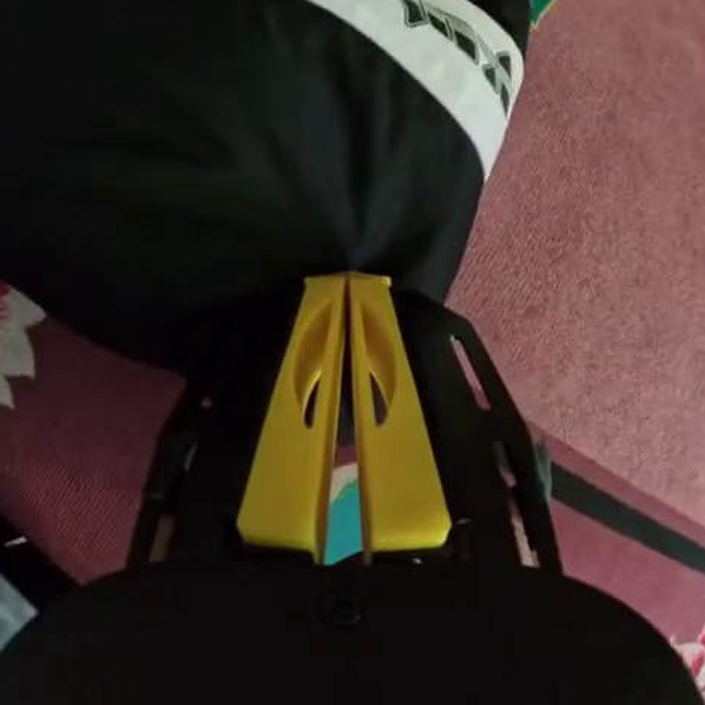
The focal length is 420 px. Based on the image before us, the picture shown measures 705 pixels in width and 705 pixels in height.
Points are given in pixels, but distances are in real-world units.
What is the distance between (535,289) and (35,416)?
0.977 feet

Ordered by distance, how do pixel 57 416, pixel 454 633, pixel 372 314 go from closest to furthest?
pixel 454 633 → pixel 372 314 → pixel 57 416

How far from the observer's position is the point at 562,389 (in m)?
0.220

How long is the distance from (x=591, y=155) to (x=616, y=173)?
2.2cm

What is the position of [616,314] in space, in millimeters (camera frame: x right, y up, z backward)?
(157, 18, -224)

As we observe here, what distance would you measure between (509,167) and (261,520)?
23.2 cm

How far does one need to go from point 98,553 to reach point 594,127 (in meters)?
0.412

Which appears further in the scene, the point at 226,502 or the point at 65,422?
the point at 65,422

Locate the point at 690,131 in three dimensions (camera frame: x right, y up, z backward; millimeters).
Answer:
(267, 157, -236)

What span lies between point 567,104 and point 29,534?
45.0 cm

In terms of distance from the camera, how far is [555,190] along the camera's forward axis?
0.223 m

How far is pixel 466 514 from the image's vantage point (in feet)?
0.220

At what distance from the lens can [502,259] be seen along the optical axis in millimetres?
220

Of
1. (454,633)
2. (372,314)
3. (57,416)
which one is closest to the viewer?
(454,633)

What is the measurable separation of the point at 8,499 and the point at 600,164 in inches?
17.18

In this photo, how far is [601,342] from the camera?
222 mm

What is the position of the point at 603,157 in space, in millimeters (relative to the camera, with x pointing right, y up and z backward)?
(165, 120, -227)

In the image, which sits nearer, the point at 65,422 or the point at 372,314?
the point at 372,314

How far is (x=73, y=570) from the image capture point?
8.47 inches

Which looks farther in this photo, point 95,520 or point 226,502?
point 95,520

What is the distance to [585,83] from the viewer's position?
9.02 inches

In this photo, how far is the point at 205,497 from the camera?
6.7 cm

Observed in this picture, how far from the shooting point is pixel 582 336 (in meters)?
0.221
